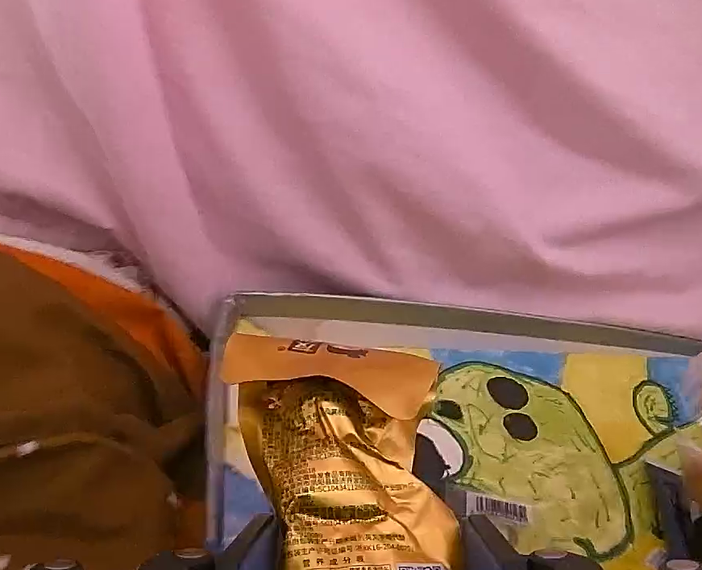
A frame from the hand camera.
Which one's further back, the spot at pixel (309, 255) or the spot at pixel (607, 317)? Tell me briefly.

Farther: the spot at pixel (607, 317)

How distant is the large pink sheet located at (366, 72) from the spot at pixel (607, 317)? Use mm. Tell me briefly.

About 211 millimetres, straight-line.

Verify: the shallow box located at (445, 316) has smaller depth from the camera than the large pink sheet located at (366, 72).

No

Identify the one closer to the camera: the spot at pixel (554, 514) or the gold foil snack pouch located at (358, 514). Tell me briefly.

The gold foil snack pouch located at (358, 514).

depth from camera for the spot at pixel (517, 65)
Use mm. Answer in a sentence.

The spot at pixel (517, 65) sits about 294 millimetres away.

